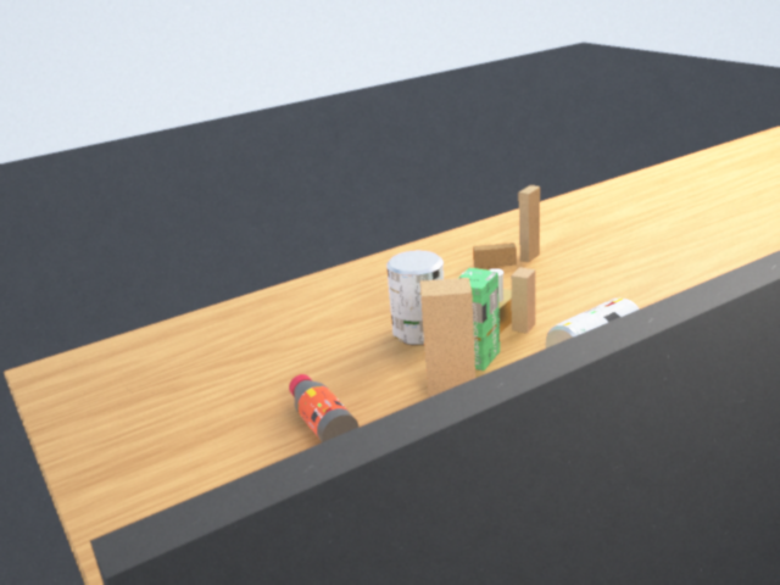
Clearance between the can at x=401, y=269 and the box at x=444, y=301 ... 8.5 cm
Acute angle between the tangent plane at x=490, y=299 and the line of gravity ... 0 degrees
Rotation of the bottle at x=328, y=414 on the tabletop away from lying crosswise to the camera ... 62 degrees
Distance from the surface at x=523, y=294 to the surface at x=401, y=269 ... 16.6 cm
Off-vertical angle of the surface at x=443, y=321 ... 0 degrees
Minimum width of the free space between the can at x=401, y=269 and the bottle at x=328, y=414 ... 15.8 cm
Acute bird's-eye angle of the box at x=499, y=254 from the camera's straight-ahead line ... 89 degrees
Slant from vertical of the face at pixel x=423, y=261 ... 90 degrees
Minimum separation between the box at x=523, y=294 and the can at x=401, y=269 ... 8.8 cm
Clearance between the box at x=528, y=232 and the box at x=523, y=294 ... 19.8 cm
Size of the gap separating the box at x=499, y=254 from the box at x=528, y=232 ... 0.7 cm
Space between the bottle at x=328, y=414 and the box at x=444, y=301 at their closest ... 10.6 cm
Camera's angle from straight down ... 64 degrees
